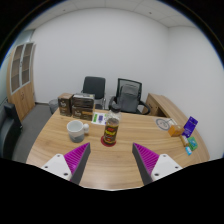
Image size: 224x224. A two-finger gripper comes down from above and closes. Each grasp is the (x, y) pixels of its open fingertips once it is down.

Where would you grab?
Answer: [[105, 112], [124, 112]]

